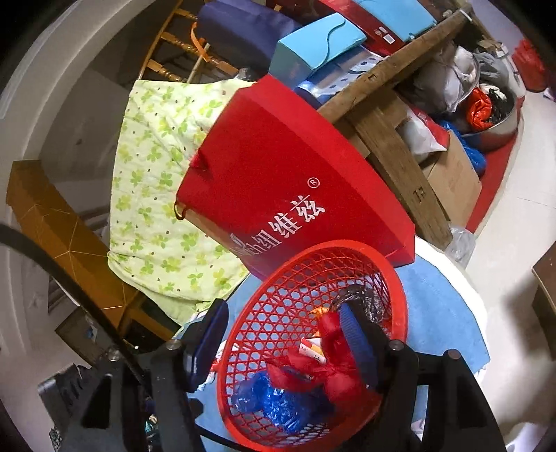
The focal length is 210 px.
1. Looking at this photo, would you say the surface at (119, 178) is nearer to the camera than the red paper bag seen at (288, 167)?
No
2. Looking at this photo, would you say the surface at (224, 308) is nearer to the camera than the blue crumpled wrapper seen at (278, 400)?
Yes
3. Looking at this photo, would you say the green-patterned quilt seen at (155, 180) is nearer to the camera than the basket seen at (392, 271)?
No
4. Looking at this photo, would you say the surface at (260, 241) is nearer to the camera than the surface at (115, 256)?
Yes
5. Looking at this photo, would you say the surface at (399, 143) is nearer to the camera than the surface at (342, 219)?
No
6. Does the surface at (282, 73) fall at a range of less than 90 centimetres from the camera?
Yes
